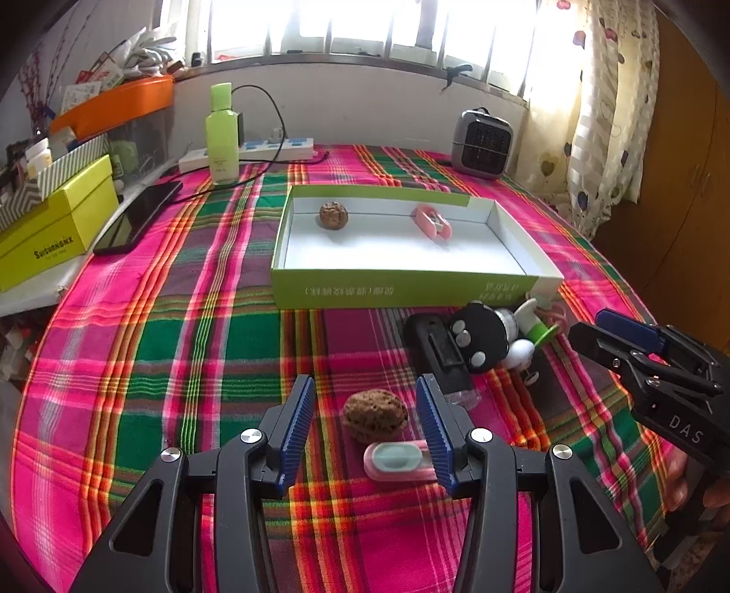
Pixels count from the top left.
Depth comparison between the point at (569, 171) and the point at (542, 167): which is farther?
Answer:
the point at (542, 167)
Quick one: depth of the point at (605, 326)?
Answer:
about 5.8 inches
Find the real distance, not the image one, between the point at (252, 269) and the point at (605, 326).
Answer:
about 11.0 inches
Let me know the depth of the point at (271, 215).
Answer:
about 11.2 inches
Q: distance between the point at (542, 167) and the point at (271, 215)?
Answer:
about 29.9 inches
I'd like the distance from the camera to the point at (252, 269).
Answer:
about 8.7 inches
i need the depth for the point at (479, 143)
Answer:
about 17.0 inches
